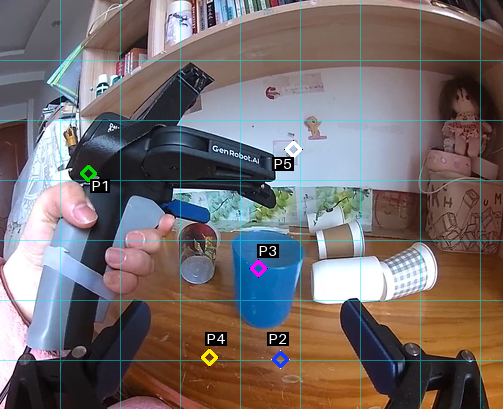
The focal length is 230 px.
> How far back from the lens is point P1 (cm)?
roughly 9.7 centimeters
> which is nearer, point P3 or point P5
point P3
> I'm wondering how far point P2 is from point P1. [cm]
roughly 22.3 centimeters
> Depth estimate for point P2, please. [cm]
roughly 18.7 centimeters
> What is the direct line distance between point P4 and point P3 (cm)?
roughly 11.1 centimeters
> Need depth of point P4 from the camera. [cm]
roughly 19.4 centimeters
